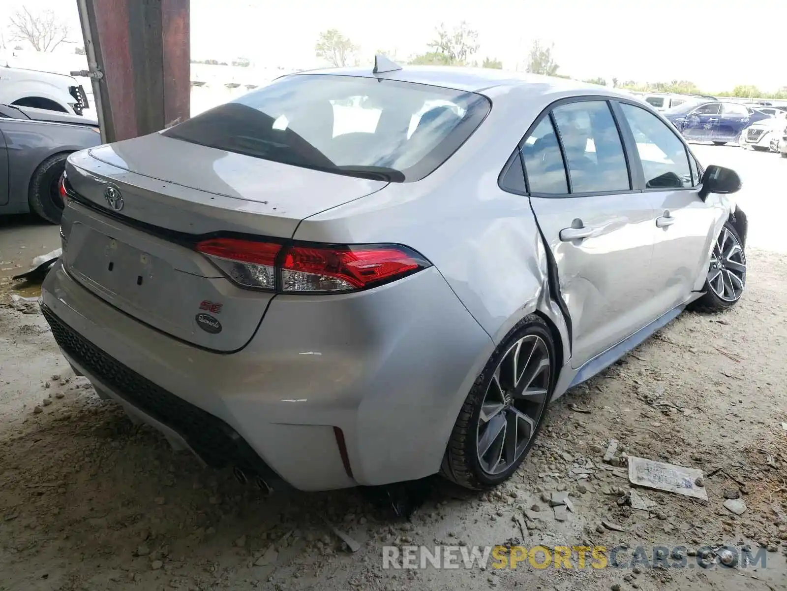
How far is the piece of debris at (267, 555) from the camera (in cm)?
193.0
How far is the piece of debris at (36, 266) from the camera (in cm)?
417.2
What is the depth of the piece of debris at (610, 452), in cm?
264.5
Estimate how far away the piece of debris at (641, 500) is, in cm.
233.2
